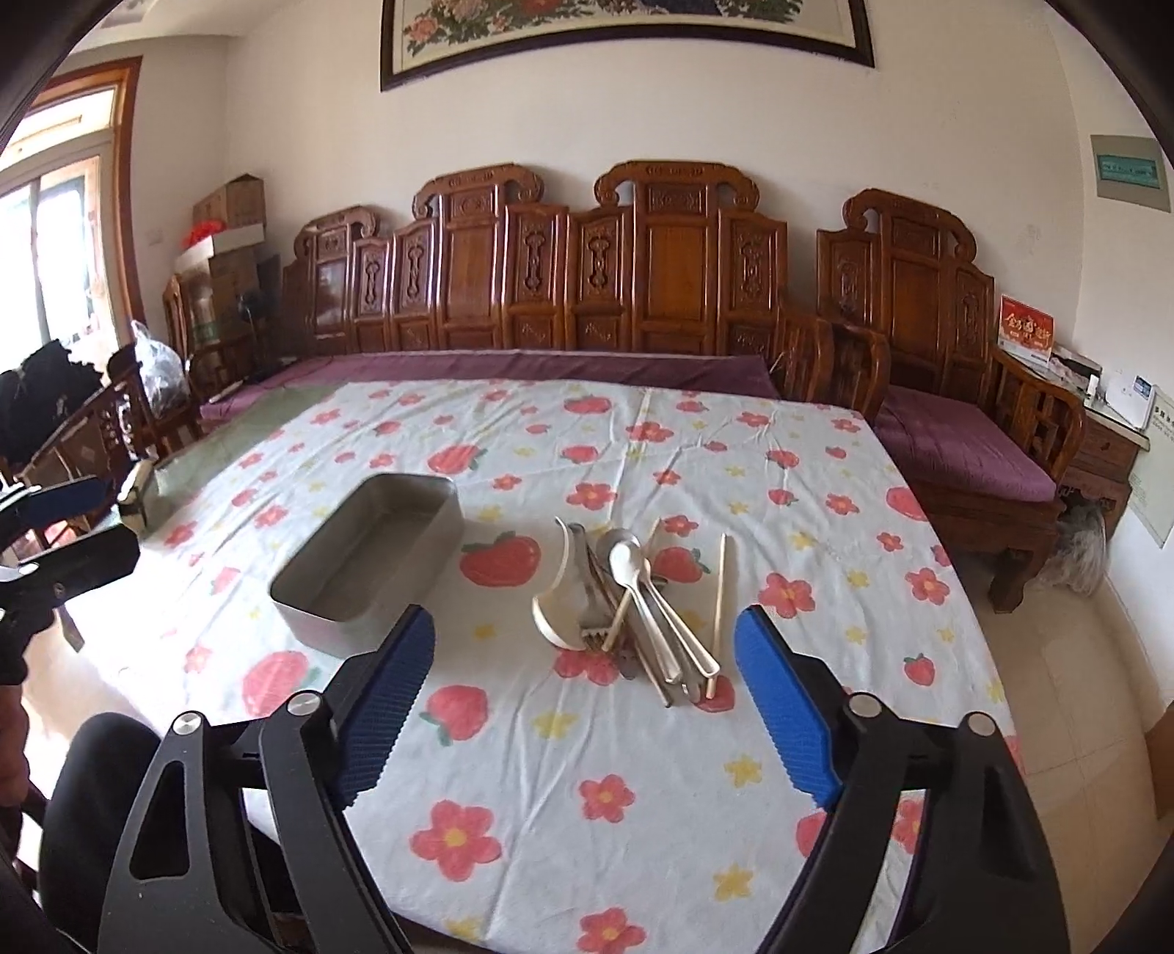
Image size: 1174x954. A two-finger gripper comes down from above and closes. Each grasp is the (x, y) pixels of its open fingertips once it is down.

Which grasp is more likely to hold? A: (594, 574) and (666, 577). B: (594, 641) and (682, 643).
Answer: A

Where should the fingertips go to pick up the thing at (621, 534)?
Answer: [[605, 591], [666, 588]]

